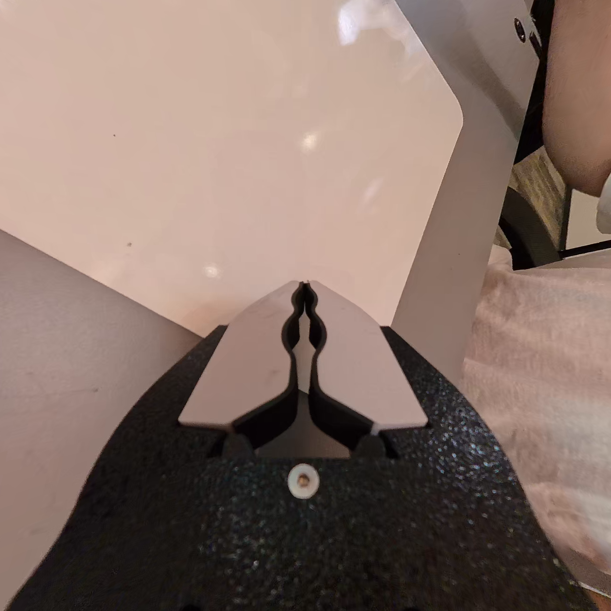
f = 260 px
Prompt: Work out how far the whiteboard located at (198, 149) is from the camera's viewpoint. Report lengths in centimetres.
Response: 12.6 centimetres

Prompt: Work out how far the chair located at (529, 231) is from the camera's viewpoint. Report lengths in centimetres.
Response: 44.6 centimetres

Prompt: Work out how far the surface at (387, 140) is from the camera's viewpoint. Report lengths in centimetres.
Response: 20.1 centimetres

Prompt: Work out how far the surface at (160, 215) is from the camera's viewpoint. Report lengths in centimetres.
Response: 11.6 centimetres

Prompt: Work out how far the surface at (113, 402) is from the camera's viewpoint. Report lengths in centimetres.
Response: 10.1 centimetres

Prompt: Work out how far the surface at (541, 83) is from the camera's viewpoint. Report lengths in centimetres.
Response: 55.1 centimetres

